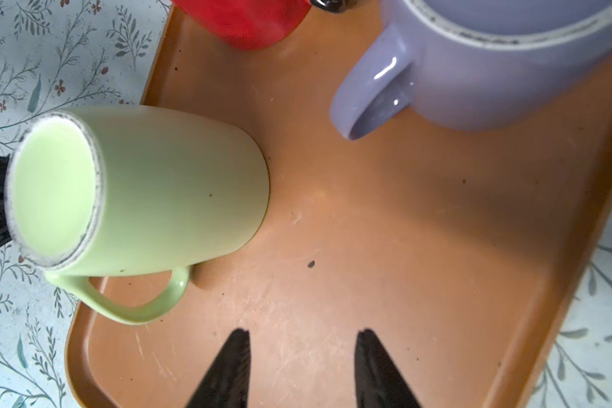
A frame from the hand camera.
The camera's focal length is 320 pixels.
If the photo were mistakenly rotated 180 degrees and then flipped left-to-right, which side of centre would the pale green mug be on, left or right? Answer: left
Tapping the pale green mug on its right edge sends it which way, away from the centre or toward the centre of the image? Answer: away from the centre
